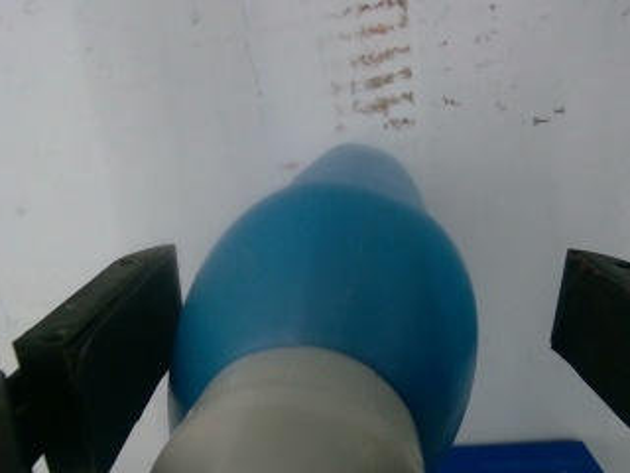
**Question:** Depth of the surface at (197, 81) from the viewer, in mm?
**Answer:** roughly 222 mm

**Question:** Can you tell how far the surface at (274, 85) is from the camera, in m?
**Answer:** roughly 0.22 m

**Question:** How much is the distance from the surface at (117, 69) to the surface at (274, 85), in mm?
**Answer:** roughly 84 mm

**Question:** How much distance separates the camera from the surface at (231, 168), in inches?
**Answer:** roughly 9 in

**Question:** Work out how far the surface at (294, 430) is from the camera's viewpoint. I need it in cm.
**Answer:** roughly 4 cm

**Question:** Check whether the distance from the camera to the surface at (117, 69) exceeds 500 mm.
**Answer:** no

